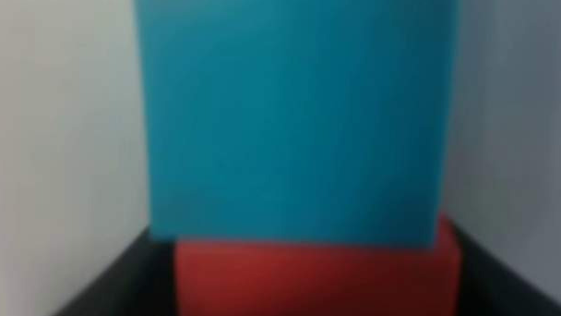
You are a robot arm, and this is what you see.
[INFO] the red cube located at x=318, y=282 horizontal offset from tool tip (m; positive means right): 0.004
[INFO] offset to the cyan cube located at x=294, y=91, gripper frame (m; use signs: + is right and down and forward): (0.000, -0.043, -0.021)
